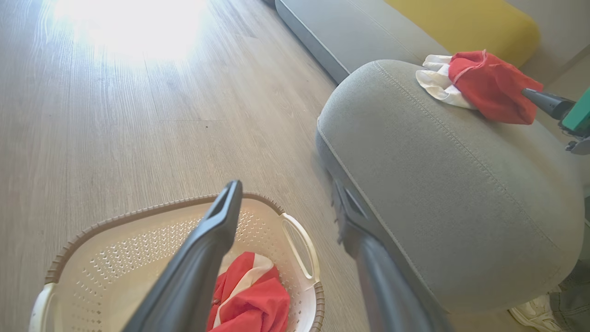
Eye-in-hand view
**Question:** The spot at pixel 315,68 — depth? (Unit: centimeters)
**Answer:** 120.4

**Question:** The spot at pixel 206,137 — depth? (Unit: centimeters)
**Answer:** 61.1

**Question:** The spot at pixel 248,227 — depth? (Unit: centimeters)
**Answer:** 40.8

